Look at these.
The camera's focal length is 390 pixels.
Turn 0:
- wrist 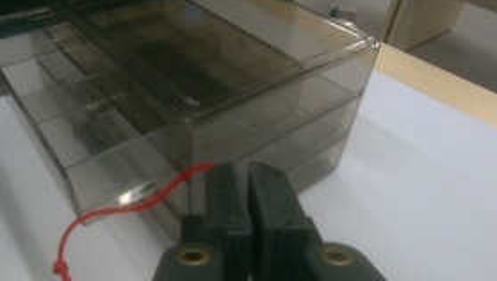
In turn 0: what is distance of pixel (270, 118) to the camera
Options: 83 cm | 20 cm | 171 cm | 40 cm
20 cm
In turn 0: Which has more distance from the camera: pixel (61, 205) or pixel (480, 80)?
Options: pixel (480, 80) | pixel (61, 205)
pixel (480, 80)
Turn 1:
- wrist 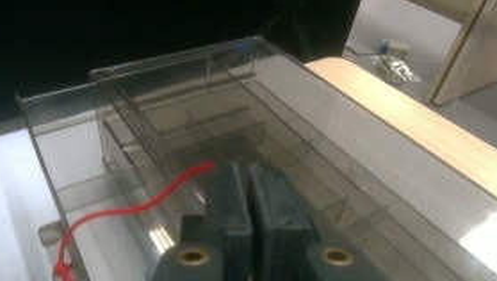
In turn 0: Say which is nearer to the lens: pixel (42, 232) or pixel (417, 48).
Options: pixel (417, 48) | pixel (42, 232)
pixel (42, 232)
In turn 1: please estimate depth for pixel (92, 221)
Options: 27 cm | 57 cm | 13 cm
27 cm
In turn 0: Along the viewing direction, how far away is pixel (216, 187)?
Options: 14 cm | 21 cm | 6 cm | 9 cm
9 cm
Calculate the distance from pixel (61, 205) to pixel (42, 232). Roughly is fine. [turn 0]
2 cm
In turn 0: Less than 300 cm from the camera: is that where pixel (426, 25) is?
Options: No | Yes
Yes
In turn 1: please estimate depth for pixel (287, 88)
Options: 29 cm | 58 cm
29 cm
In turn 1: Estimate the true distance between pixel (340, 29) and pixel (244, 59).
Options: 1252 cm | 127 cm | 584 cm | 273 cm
127 cm
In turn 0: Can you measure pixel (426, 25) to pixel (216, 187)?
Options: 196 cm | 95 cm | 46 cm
196 cm
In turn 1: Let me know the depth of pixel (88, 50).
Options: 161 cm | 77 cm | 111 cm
111 cm
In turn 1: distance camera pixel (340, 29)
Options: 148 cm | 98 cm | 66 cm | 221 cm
148 cm
